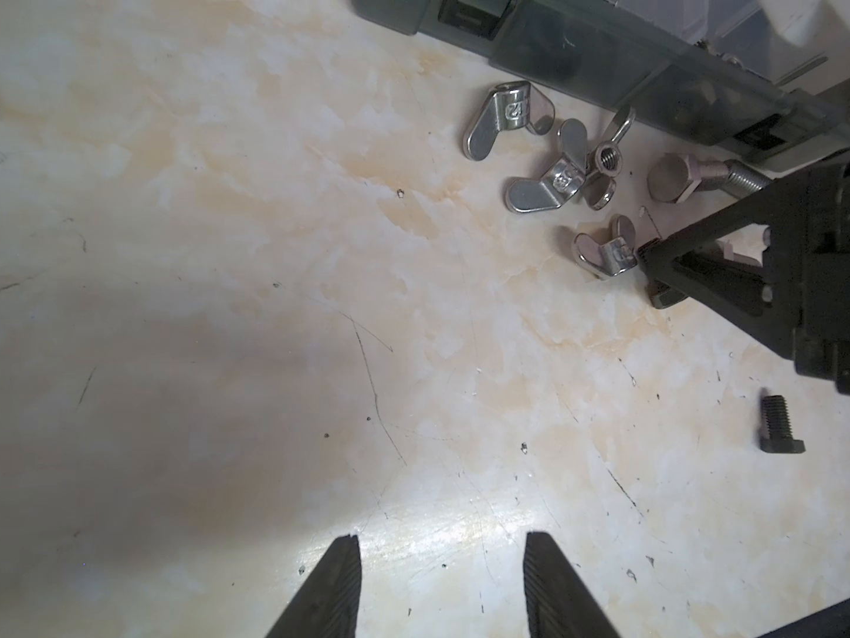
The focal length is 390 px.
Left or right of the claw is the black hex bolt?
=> right
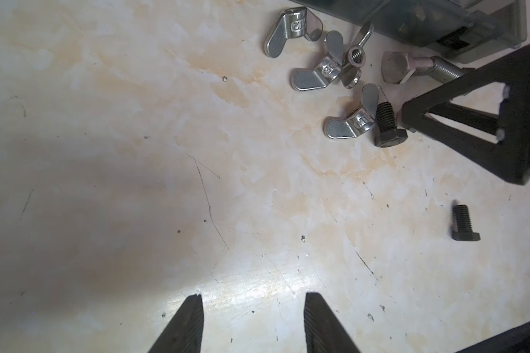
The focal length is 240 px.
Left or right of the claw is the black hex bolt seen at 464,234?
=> right
